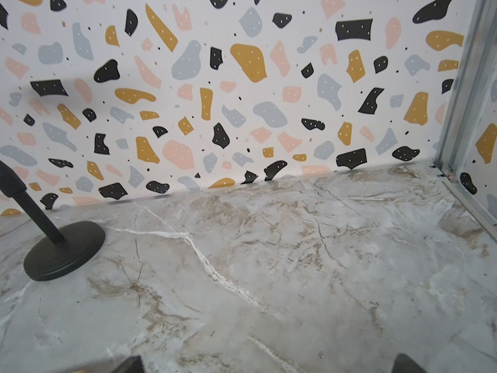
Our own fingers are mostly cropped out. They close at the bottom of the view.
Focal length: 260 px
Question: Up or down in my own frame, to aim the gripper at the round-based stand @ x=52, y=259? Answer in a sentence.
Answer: In the gripper's frame, the vertical direction toward the round-based stand @ x=52, y=259 is down.

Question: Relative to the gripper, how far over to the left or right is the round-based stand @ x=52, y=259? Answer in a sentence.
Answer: The arm's lateral step to align the jaws with the round-based stand is 32.7 cm to the left.

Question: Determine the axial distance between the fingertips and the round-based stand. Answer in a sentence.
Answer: Depth-wise, along the approach, the round-based stand lies in front of the fingers by 25.5 cm.

